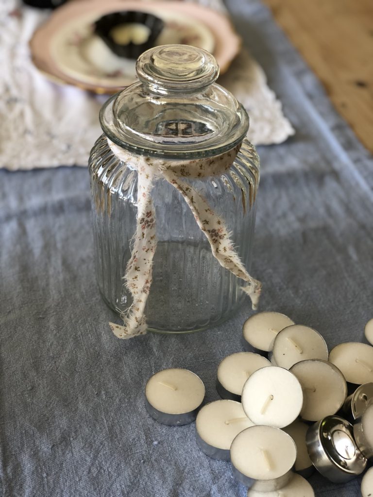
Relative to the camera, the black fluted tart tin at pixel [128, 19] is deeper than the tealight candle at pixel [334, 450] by 0.333 metres.
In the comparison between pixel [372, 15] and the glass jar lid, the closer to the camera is the glass jar lid.
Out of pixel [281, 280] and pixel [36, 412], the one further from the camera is pixel [281, 280].
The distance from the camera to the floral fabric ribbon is 0.555 metres.
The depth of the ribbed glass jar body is 0.613 metres.
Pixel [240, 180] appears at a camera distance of 0.580 metres.
